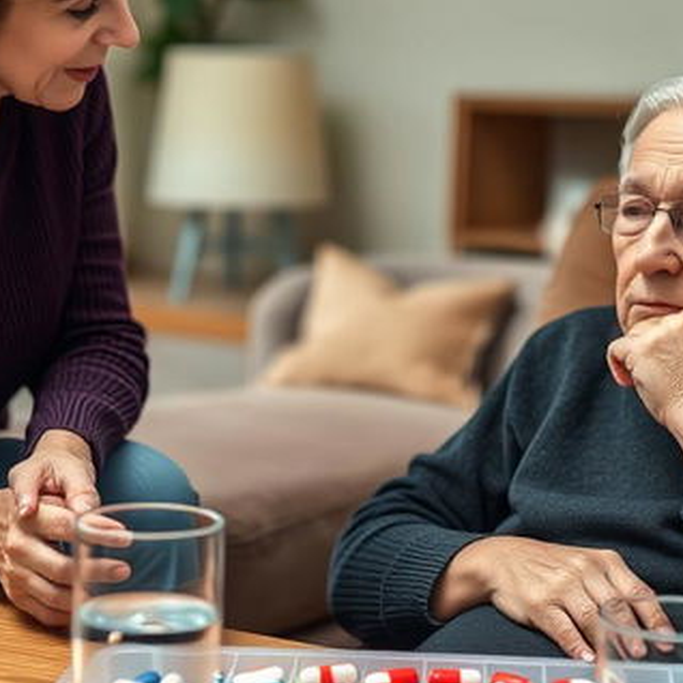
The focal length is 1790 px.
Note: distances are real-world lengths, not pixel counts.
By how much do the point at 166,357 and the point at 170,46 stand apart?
41.3 inches

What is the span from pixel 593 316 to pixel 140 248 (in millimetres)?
3644

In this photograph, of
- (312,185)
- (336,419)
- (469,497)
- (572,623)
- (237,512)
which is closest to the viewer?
(572,623)

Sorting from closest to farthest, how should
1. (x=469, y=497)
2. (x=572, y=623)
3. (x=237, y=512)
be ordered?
(x=572, y=623) → (x=469, y=497) → (x=237, y=512)

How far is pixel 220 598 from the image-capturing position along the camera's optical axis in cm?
117

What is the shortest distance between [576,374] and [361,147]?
10.6 ft

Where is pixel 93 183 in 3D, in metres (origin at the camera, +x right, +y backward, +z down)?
(-0.28, -2.02, -0.18)

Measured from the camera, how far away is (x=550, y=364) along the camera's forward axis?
182 centimetres

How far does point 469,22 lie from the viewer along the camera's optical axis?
4722mm

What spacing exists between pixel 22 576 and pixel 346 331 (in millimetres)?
2176

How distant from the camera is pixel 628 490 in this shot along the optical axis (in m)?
1.70

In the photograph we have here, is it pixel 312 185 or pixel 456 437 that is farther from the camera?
pixel 312 185

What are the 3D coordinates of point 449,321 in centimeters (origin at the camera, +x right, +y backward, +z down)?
(22, -362, -4)

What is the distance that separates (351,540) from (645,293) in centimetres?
38

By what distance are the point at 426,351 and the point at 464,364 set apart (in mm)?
83

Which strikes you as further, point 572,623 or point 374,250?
point 374,250

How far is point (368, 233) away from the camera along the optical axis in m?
4.99

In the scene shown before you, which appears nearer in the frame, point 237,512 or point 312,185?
point 237,512

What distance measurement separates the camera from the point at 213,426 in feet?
10.3

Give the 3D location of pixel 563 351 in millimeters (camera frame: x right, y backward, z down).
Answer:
(227, -1817, 10)

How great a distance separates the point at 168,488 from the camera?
190 centimetres

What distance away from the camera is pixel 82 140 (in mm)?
1976

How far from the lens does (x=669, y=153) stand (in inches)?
66.9
